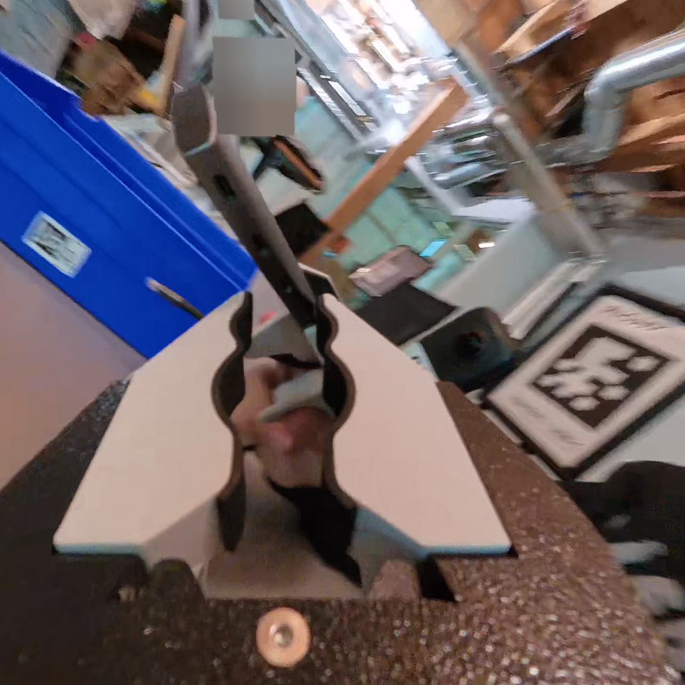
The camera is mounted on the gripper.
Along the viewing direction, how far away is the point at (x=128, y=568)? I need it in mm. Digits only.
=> 57
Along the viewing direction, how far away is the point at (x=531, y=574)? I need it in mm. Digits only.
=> 65
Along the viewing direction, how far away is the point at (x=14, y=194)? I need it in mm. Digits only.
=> 290
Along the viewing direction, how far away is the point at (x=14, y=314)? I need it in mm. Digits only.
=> 255
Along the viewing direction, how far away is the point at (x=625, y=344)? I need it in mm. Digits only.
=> 737
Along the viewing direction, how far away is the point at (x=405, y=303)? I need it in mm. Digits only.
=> 1587
